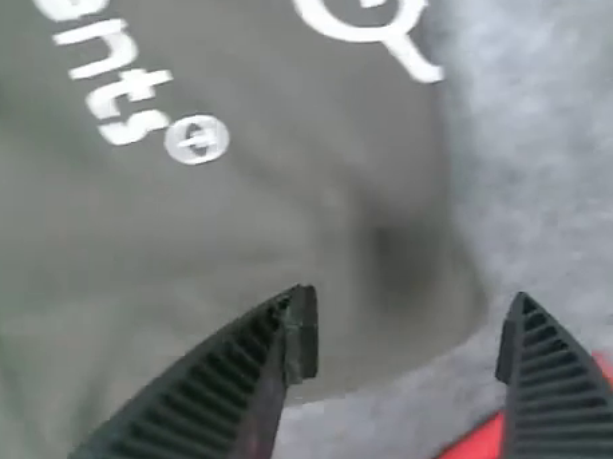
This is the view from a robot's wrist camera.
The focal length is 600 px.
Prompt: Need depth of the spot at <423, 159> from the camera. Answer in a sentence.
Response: The spot at <423, 159> lies at roughly 7.4 in from the camera.

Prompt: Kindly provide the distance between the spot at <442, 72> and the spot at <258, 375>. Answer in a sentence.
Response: The spot at <442, 72> and the spot at <258, 375> sit about 4.6 in from each other.

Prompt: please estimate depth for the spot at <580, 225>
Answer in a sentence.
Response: Judging by eye, the spot at <580, 225> is 7.9 in from the camera.

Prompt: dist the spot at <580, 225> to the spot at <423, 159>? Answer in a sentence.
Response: The estimated distance from the spot at <423, 159> to the spot at <580, 225> is 2.5 in.

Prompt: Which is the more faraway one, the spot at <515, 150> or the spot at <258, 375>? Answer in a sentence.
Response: Depth comparison of the spot at <515, 150> and the spot at <258, 375>: the farther is the spot at <515, 150>.

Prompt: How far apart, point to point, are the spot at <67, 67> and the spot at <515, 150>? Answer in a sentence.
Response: The estimated distance from the spot at <515, 150> to the spot at <67, 67> is 5.3 in.

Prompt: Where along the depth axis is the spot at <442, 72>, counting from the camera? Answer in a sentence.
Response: In this image, the depth of the spot at <442, 72> is roughly 7.2 in.

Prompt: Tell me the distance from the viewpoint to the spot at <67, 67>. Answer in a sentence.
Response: Looking through the camera, the spot at <67, 67> is about 6.6 in away.

